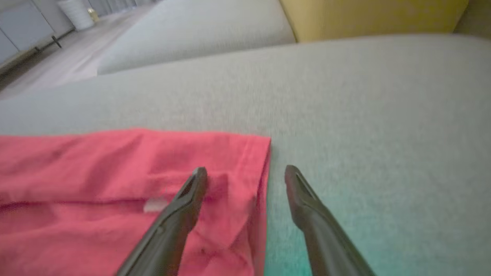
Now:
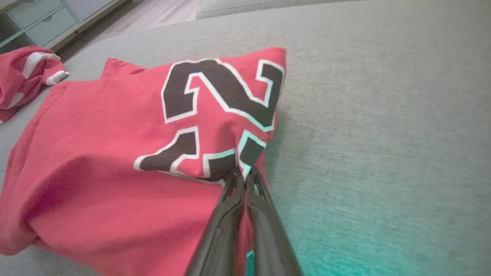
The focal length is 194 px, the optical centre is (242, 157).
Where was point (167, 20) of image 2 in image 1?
[82, 69]
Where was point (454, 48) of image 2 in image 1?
[256, 92]
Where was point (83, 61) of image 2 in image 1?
out of view
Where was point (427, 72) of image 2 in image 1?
[232, 114]
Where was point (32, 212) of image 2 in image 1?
out of view
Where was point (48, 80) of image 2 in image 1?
out of view
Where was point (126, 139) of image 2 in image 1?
out of view
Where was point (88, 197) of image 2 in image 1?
out of view
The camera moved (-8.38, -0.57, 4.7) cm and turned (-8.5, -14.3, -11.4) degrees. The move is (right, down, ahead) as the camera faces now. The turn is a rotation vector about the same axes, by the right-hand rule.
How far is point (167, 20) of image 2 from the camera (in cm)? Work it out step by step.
Same point in image 1: (82, 69)
Lens distortion: too large to triangulate
Depth by eye ≈ 158.3 cm
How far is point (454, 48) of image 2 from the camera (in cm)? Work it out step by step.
Same point in image 1: (256, 92)
Lens distortion: too large to triangulate
Depth by eye ≈ 14.1 cm
